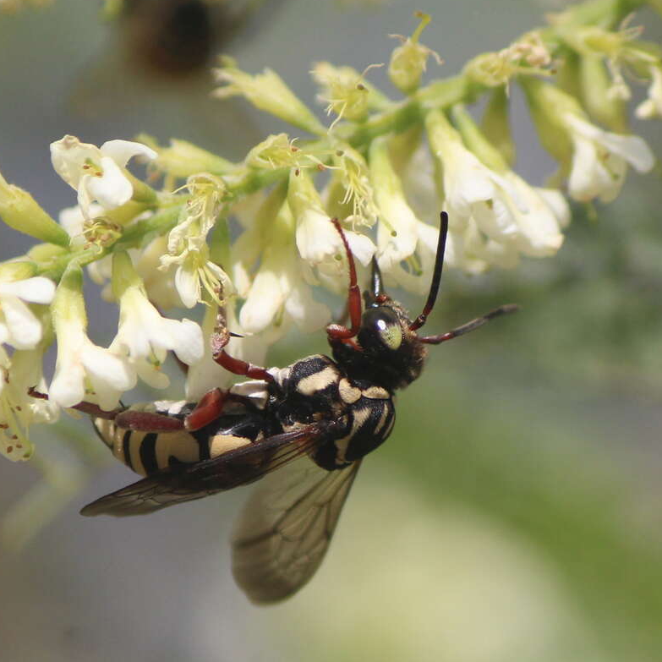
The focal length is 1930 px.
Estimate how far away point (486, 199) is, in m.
0.06
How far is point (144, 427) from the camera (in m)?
0.07
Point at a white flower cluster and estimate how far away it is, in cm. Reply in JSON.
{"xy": [154, 270], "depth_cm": 6.3}
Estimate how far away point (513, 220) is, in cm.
6.3
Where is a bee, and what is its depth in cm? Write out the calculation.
Location: (282, 432)
Opposite edges: (81, 511), (517, 308)
Size in the image = sqrt((517 - 81)^2 + (511 - 308)^2) = 481 px
Actual size ≈ 1.7 cm
Depth = focal length * actual size / size in the image = 1930 * 1.7 / 481 = 6.8 cm
